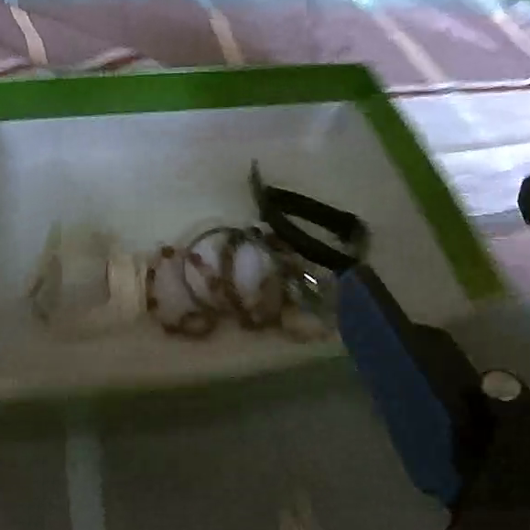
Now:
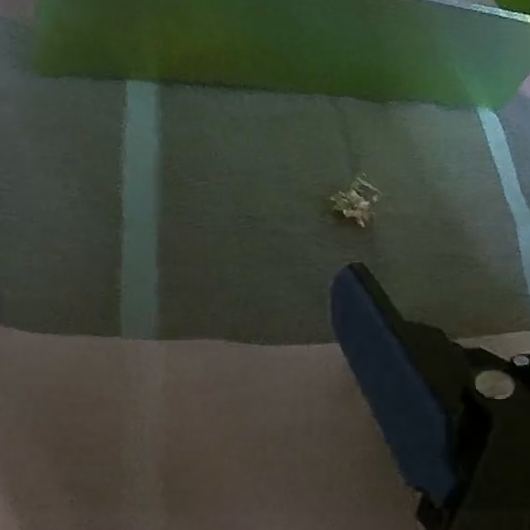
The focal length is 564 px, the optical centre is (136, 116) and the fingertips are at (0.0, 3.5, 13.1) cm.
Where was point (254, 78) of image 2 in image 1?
[187, 418]
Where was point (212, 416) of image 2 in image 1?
out of view
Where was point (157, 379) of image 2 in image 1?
out of view
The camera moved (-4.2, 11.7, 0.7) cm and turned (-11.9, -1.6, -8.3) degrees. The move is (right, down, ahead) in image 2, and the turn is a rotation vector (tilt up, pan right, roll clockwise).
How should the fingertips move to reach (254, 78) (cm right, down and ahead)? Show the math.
In image 1: (187, 418)
Lens distortion: too large to triangulate
Depth ≈ 26.6 cm
Right of the camera = (x − centre x) × depth ÷ focal length = (254 − 136) × 26.6 ÷ 564 = 5.6 cm
Down from the camera = (y − centre y) × depth ÷ focal length = (78 − 116) × 26.6 ÷ 564 = -1.8 cm
From the fingertips = (right, down, depth) − fingertips = (5.6, -1.8, 26.6) − (0.0, 3.5, 13.1) = (5.6, -5.3, 13.5) cm
Between the fingers? no
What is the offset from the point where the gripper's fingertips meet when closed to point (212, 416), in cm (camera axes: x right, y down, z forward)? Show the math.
In image 1: out of view, so can't triangulate
Depth ≈ 17.9 cm
Right of the camera ≈ 2.7 cm
Down from the camera ≈ 10.7 cm
From the fingertips = (right, down, depth) − fingertips = (2.7, 10.7, 17.9) − (0.0, 3.5, 13.1) = (2.7, 7.2, 4.8) cm
Between the fingers? no
